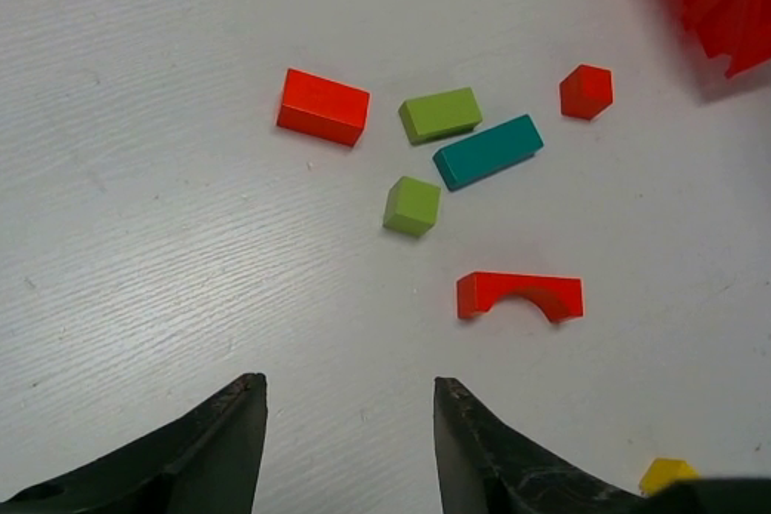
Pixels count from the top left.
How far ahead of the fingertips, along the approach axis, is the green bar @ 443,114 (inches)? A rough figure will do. 10 in.
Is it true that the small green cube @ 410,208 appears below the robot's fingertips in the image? No.
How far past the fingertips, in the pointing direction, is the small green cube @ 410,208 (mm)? 186 mm.
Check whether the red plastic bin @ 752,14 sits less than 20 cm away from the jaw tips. No.
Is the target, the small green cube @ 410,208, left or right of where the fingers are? Right.
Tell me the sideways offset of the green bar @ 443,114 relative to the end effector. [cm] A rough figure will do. Right: 5 cm.
